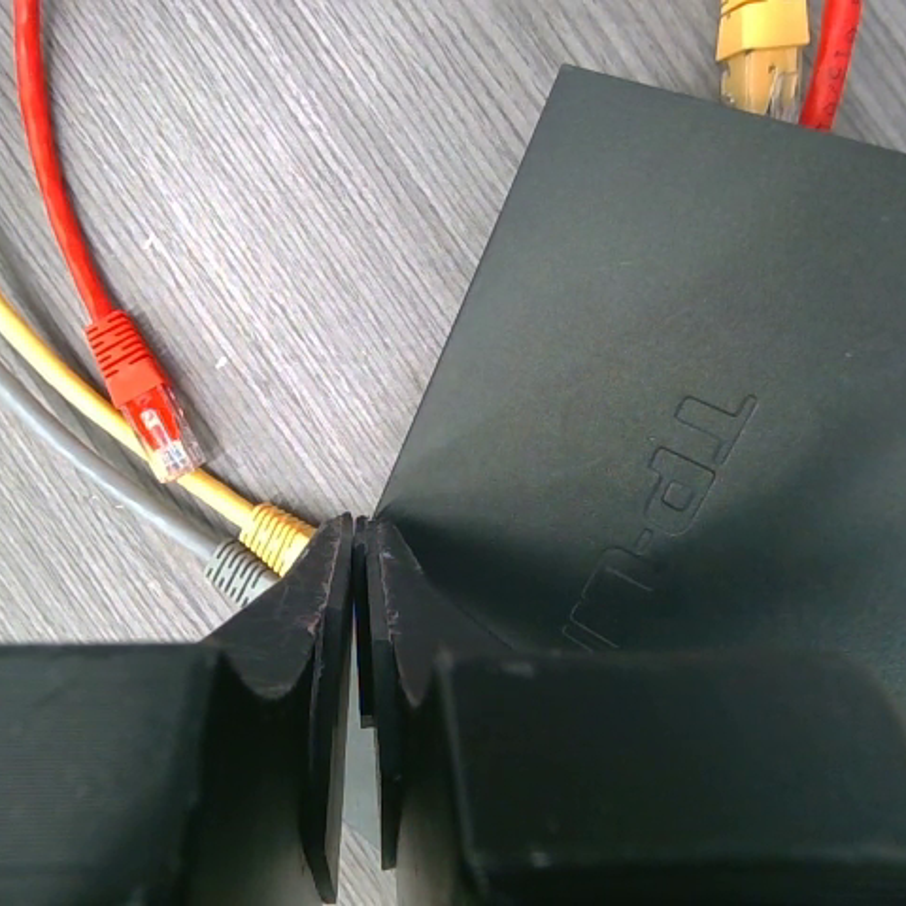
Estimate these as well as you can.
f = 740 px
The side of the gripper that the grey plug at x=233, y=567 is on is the left.
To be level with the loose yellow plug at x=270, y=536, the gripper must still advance 1.6 centimetres.
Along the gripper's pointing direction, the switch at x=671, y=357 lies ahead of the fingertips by 0.9 centimetres.
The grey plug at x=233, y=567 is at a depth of 18.4 centimetres.
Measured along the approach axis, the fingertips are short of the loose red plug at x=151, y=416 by 4.0 centimetres.
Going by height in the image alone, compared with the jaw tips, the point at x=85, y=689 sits lower.
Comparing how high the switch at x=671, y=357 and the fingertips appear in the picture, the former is higher.
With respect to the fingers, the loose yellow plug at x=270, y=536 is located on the left.
